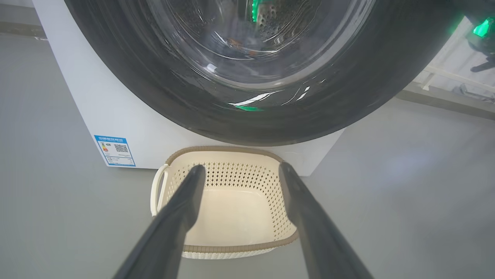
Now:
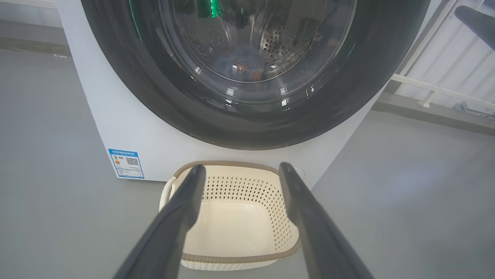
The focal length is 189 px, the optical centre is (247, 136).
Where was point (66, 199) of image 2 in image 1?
[53, 190]
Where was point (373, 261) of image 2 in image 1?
[373, 245]
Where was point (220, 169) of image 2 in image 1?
[216, 155]
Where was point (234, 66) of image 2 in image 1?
[228, 43]
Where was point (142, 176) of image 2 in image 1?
[133, 164]
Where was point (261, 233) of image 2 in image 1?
[259, 220]
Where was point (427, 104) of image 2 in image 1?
[426, 87]
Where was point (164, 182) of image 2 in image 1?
[156, 169]
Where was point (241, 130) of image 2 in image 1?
[237, 112]
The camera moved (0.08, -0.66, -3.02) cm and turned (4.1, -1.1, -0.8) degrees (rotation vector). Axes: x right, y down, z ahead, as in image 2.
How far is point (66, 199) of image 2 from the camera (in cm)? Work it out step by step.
Same point in image 1: (53, 190)
Lens distortion: too large to triangulate
Depth ~ 44.2 cm
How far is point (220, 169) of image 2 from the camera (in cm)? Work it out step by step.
Same point in image 1: (216, 155)
Lens distortion: small
Corrected for the turn = (216, 155) rotated by (-4.1, 1.1, 0.8) degrees = (219, 168)
Parallax in x = 219 - 220 = -1 px, too small to triangulate
Depth ~ 47.2 cm
